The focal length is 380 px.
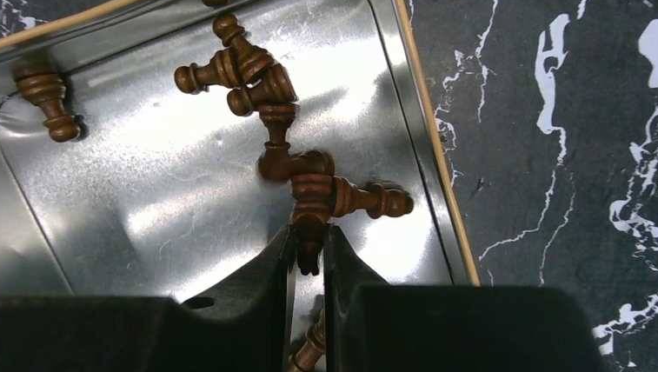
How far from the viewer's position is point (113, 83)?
168 mm

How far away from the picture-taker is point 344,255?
106 millimetres

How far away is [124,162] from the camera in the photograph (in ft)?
0.576

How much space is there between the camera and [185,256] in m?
0.185

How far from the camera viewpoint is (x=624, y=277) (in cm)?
19.1

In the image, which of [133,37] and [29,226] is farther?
[29,226]

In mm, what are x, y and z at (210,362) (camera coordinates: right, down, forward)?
(-15, 23, 49)

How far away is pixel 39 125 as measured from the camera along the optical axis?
0.562ft

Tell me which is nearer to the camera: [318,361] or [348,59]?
[348,59]

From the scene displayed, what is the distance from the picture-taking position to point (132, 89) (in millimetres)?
169

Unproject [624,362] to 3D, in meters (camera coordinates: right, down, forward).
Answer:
(0.160, 0.096, 0.201)

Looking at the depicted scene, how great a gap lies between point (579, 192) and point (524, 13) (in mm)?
89

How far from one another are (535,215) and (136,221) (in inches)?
7.69

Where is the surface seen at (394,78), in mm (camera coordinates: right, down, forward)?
(29, -48, 168)

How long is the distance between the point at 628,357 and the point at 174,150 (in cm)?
25.9

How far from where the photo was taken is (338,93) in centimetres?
17.0

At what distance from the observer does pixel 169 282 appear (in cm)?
18.8

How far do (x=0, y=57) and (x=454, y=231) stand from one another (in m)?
0.191

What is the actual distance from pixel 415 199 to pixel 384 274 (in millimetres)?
41

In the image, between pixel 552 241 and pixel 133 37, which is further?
pixel 552 241

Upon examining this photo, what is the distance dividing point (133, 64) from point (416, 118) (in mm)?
128
